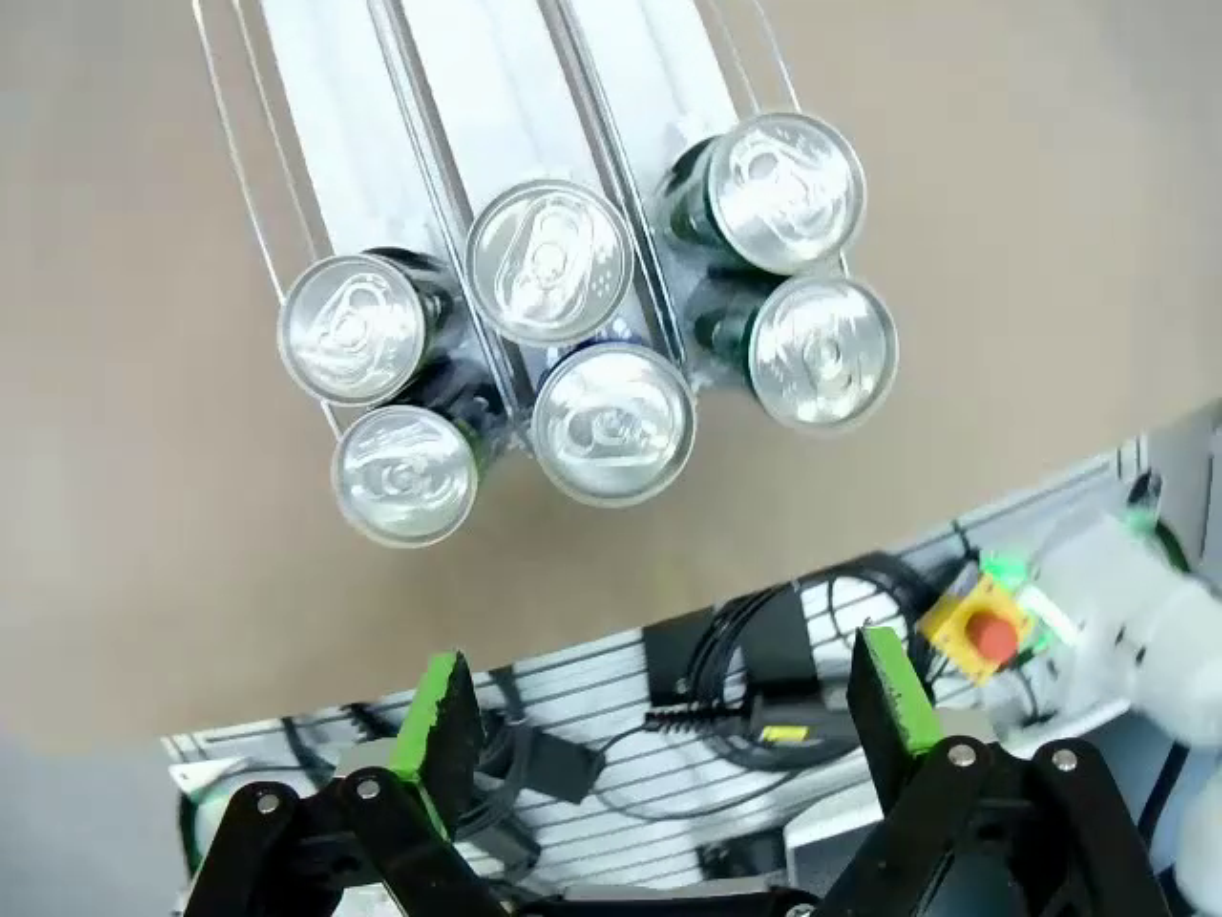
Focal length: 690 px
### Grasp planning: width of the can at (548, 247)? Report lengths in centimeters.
Roughly 5.1 centimeters.

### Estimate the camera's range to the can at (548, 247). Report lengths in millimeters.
The can at (548, 247) sits about 200 millimeters away.

